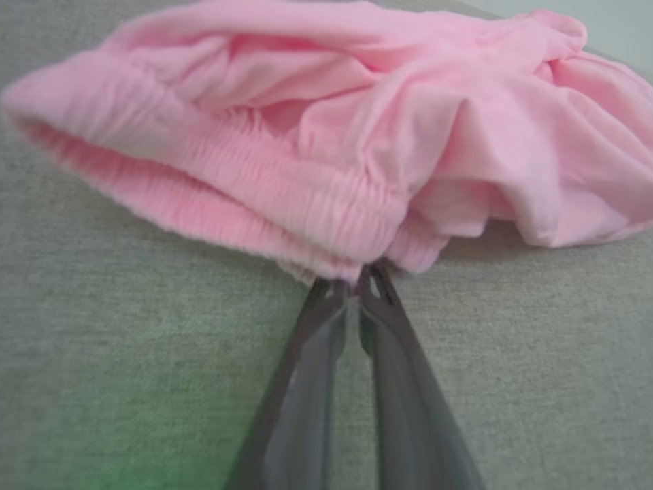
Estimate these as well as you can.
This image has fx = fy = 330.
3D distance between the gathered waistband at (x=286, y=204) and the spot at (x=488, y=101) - 57 mm.
